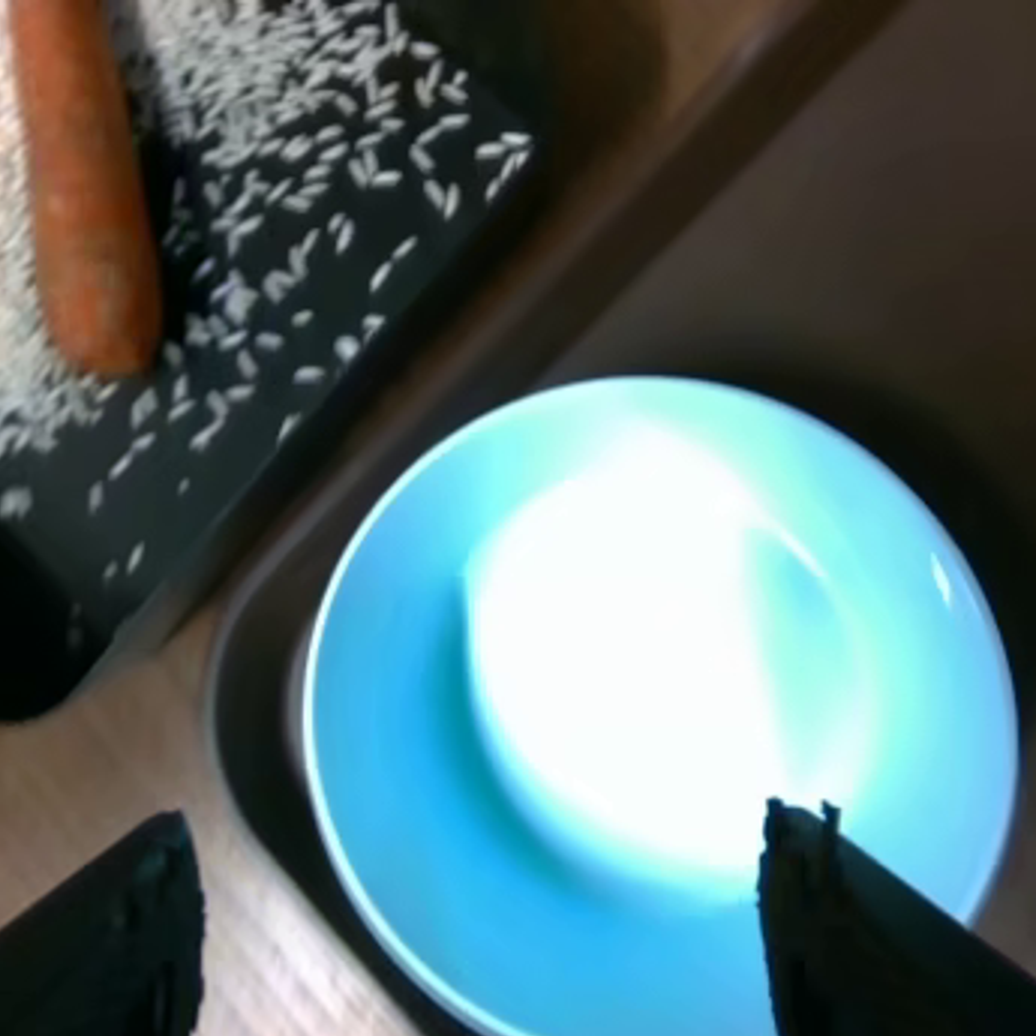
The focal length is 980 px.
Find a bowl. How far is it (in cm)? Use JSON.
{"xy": [545, 902], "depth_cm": 20.1}
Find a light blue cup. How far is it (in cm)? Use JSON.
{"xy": [611, 986], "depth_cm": 18.2}
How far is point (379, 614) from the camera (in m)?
0.192
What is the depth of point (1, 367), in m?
0.248
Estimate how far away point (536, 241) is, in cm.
21.7
